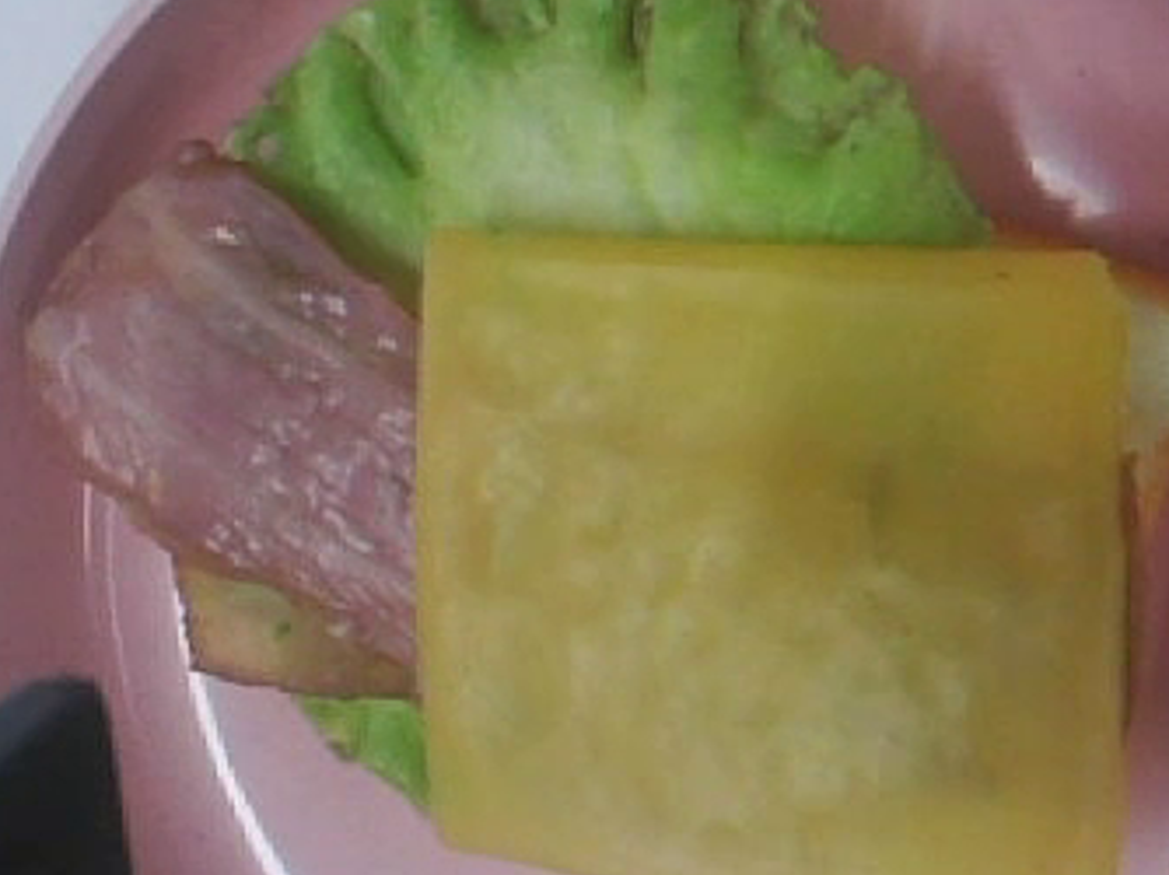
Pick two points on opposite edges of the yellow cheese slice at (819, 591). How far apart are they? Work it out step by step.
Physical size ≈ 8.6 cm
Edge pixels: (421, 580), (1121, 600)
Size in pixels = √((1121 − 421)² + (600 − 580)²) = 700 px
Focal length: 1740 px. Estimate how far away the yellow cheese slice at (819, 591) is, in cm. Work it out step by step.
Depth = focal length × physical size / size in pixels = 1740 × 8.6 / 700 = 21.4 cm
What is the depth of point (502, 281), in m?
0.216
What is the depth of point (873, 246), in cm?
20.6
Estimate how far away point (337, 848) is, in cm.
26.2
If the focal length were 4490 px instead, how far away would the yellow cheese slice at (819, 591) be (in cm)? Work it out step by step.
Depth = focal length × physical size / size in pixels = 4490 × 8.6 / 700 = 55.2 cm
